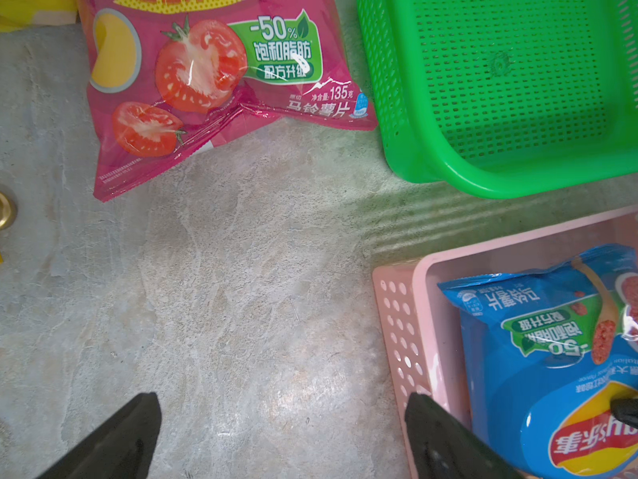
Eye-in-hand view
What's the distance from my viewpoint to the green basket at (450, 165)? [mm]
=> 175 mm
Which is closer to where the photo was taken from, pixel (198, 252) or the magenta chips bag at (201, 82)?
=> the magenta chips bag at (201, 82)
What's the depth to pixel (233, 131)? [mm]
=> 212 mm
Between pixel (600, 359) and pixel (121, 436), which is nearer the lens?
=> pixel (121, 436)
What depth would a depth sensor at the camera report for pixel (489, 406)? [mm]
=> 208 mm
